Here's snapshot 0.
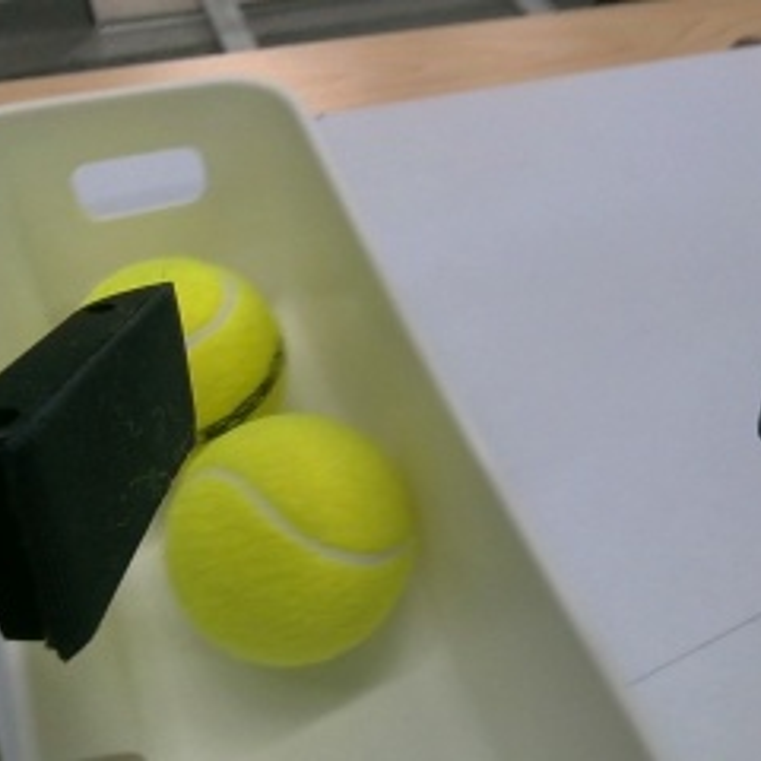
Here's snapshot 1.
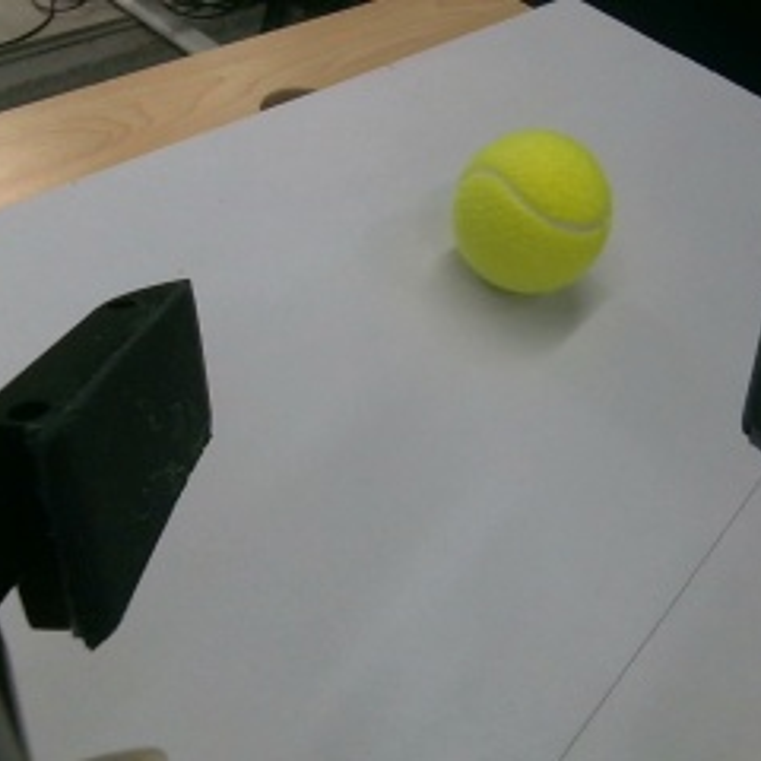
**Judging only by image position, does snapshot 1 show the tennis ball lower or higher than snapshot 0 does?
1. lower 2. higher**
2

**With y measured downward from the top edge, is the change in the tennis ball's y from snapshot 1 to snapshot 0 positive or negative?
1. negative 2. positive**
2

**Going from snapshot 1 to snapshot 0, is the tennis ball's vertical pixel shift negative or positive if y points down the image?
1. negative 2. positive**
2

